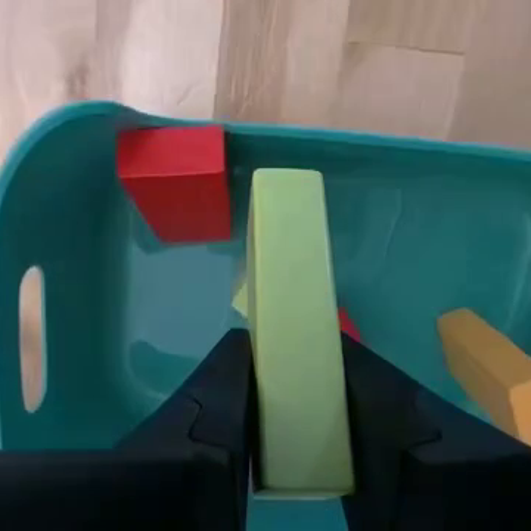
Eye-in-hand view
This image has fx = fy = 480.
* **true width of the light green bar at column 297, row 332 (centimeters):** 1.6
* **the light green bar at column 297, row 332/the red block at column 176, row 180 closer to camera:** light green bar
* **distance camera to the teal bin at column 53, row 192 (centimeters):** 13.9
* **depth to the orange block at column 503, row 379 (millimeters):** 153
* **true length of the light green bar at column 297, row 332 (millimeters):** 63
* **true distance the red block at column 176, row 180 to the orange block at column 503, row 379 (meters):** 0.121
